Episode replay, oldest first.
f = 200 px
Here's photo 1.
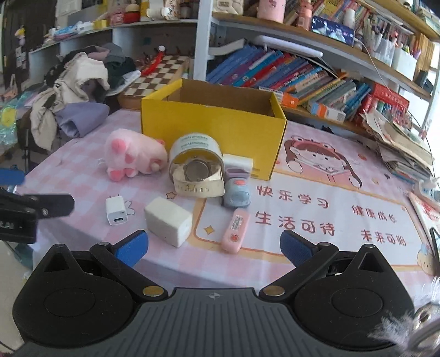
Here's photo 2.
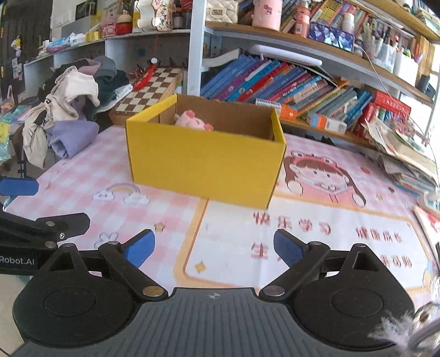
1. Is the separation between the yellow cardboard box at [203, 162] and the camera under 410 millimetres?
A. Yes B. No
A.
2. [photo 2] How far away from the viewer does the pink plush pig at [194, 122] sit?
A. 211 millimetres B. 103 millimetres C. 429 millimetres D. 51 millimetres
C.
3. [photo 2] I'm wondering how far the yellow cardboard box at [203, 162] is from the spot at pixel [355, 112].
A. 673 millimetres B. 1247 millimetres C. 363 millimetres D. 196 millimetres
A.
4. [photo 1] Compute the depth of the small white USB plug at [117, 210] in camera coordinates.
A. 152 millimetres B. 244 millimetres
B.
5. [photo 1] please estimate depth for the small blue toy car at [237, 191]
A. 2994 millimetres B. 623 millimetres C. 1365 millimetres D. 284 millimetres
D.
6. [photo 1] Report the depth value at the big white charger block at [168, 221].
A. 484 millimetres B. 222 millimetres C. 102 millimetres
B.
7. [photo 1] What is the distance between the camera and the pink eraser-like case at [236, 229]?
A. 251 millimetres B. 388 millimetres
A.
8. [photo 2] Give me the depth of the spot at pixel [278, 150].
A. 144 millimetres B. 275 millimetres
B.
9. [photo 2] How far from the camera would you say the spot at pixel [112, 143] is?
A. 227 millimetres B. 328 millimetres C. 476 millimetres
C.
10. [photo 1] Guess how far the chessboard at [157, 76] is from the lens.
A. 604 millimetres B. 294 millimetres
A.
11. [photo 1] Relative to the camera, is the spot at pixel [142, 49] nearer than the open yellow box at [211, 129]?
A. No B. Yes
A.
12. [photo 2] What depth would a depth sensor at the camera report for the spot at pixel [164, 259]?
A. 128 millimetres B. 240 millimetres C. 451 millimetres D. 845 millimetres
B.
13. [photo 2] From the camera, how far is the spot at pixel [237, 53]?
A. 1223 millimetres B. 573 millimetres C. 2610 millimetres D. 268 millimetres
B.
